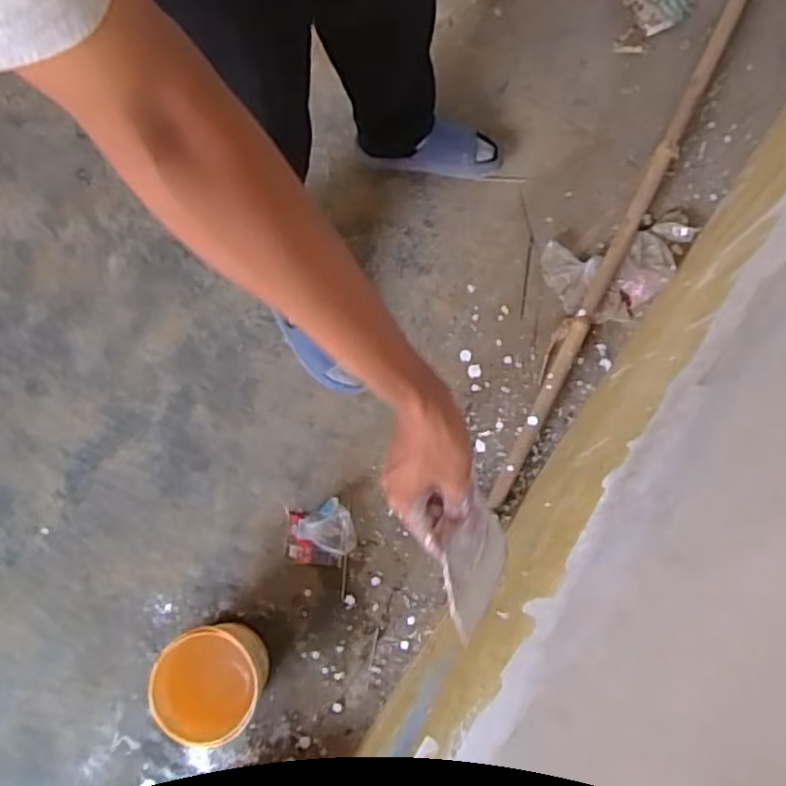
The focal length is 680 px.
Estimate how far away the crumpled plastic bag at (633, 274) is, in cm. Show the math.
Endpoints: (541, 268), (699, 232)
Physical size ~ 31.2 cm
Size in the image = sqrt((699 - 541)**2 + (268 - 232)**2) = 162 px
Distance = focal length * physical size / size in the image = 680 * 31.2 / 162 = 131.0 cm
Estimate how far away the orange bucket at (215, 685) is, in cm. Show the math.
Endpoints: (208, 624), (208, 748)
Physical size ~ 19.6 cm
Size in the image = 748 - 624 = 124 px
Distance = focal length * physical size / size in the image = 680 * 19.6 / 124 = 107.5 cm
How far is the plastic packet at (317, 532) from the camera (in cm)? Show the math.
Endpoints: (286, 532), (355, 532)
Physical size ~ 12.1 cm
Size in the image = 355 - 286 = 69 px
Distance = focal length * physical size / size in the image = 680 * 12.1 / 69 = 119.2 cm
